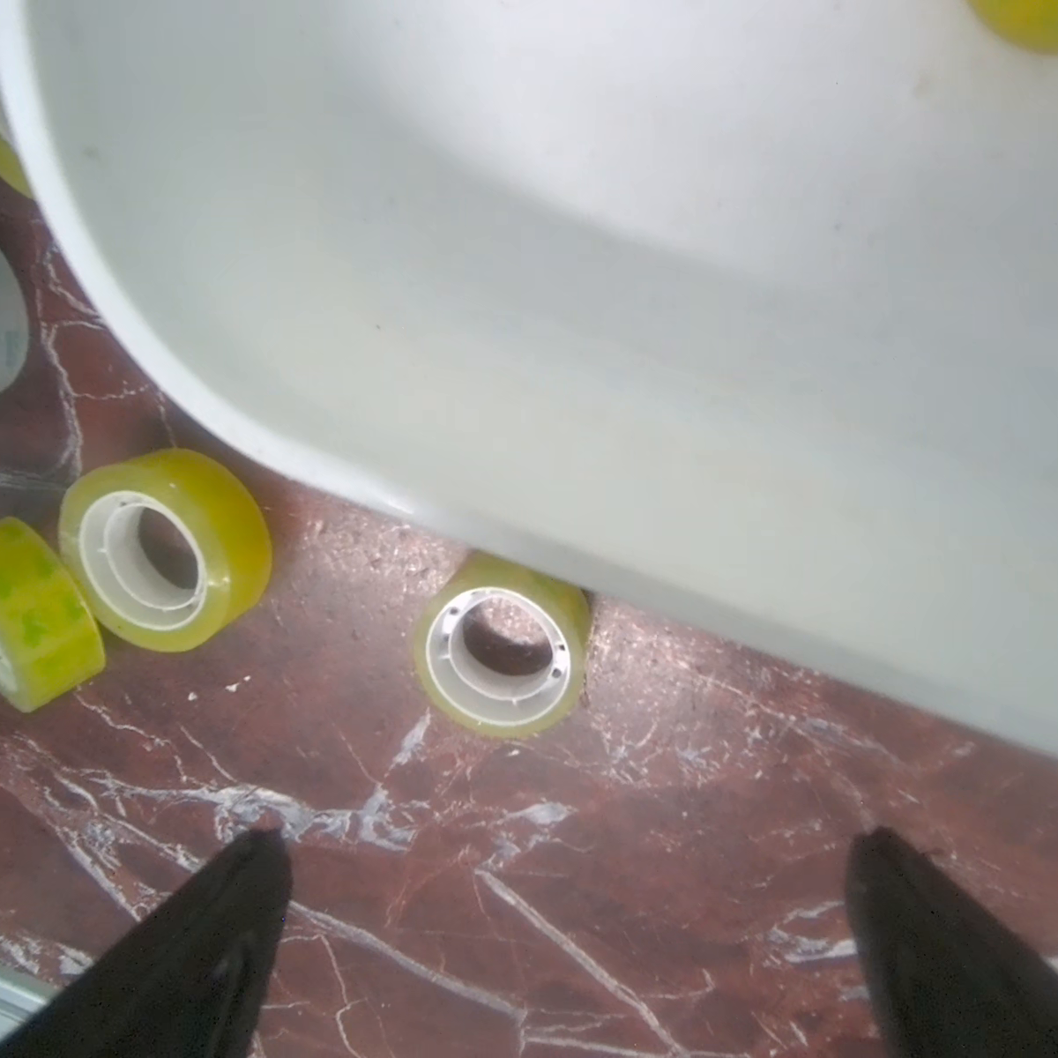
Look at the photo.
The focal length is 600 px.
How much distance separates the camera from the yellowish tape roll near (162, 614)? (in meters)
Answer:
0.159 meters
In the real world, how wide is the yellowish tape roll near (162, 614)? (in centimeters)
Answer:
4.9 centimeters
